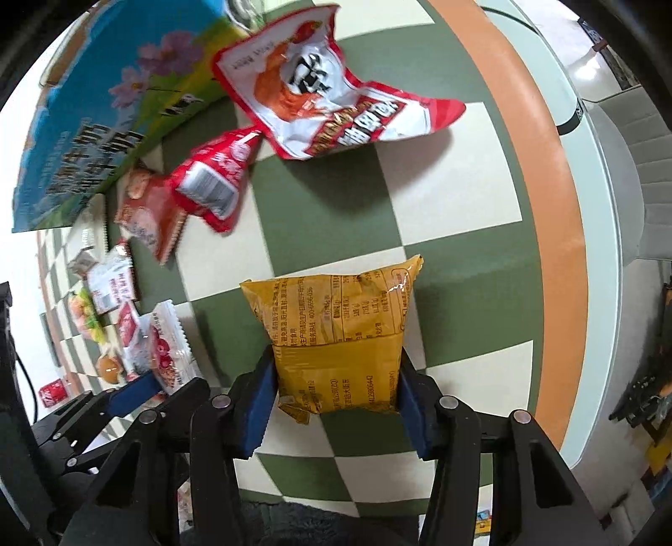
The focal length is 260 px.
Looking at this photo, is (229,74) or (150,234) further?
(150,234)

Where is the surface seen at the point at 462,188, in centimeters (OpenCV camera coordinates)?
(7.1, -5.1, 12.5)

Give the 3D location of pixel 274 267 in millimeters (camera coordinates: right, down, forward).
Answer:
(-39, -8, 162)

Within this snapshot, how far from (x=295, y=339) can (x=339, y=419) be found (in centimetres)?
11.0

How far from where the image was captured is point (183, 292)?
0.615ft

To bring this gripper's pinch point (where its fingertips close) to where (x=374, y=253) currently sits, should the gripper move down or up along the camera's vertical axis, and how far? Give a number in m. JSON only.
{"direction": "up", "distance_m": 0.051}

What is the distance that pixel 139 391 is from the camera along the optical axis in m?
0.17

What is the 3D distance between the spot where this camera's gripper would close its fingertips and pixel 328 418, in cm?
7.8

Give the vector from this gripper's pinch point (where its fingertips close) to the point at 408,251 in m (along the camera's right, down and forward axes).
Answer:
(0.040, -0.052, 0.011)

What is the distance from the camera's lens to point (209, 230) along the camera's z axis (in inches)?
6.70

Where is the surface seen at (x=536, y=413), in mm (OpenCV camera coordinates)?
(154, 103, 132)

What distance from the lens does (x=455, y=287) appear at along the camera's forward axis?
136 millimetres

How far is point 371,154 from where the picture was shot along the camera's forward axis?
0.14 meters

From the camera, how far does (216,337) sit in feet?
0.61

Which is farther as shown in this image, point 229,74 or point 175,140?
point 175,140

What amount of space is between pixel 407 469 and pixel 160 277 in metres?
0.27

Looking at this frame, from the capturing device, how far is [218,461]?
0.05m

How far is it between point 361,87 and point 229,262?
0.468ft

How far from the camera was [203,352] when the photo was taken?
0.19m

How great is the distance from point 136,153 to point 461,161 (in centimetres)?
26.9

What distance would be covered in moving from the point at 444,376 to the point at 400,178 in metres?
0.12

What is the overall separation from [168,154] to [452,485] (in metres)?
0.26

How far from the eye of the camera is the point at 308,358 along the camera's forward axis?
9.3 cm

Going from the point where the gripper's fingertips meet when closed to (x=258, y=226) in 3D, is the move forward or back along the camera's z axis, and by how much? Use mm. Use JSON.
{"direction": "forward", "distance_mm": 30}

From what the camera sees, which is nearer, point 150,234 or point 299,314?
point 299,314

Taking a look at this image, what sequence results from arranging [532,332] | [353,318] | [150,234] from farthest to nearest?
[150,234] → [532,332] → [353,318]

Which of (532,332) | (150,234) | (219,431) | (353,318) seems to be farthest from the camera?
(150,234)
